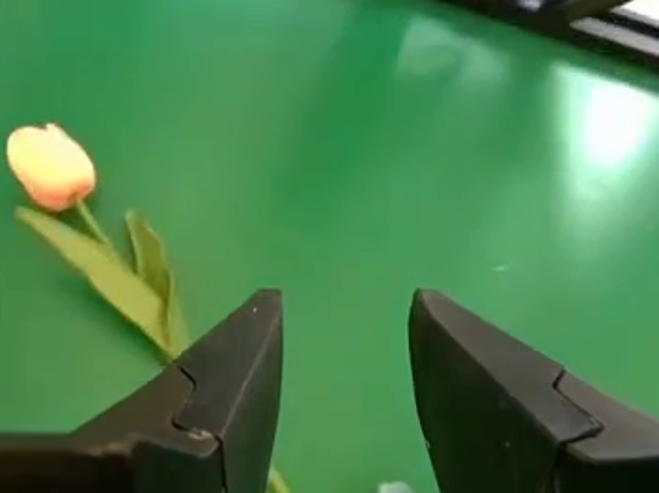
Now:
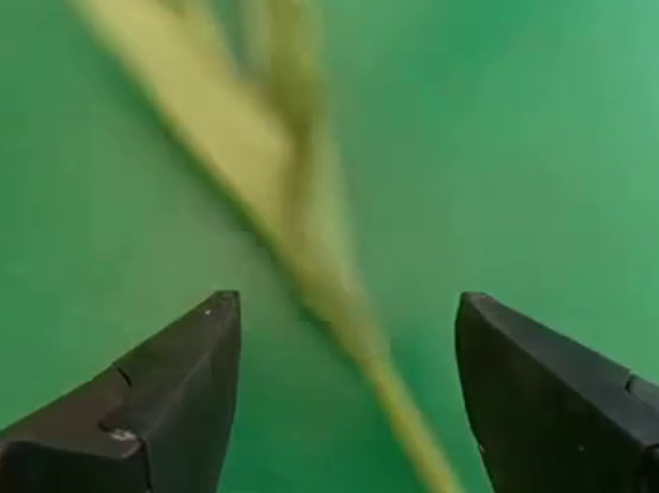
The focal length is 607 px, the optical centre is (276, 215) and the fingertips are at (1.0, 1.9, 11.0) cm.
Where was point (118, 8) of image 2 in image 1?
[68, 250]
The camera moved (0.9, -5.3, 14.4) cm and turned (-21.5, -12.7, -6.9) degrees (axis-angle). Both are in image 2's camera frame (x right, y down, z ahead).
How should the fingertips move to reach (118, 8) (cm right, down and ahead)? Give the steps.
Match in image 1: (68, 250)
Lens distortion: small
Without the rotation = (68, 250) rotated by (21.5, 12.7, 6.9) degrees = (215, 1)
Parallax in x = 215 - 118 = 97 px
Pixels from centre = 215 - 276 = -61 px
Depth = (focal length * move right - pixels from centre * move ahead) / parallax = (607 * 0.9 - (-61) * 14.4) / 97 = (546.3 - (-878.4)) / 97 = 1424.7 / 97 = 14.7 cm
Right of the camera = (x - centre x) * depth / focal length = (118 - 276) * 14.7 / 607 = -3.8 cm
Down from the camera = (y - centre y) * depth / focal length = (8 - 215) * 14.7 / 607 = -5.0 cm
From the fingertips = (right, down, depth) - fingertips = (-3.8, -5.0, 14.7) - (1.0, 1.9, 11.0) = (-4.8, -6.9, 3.7) cm
Between the fingers? no
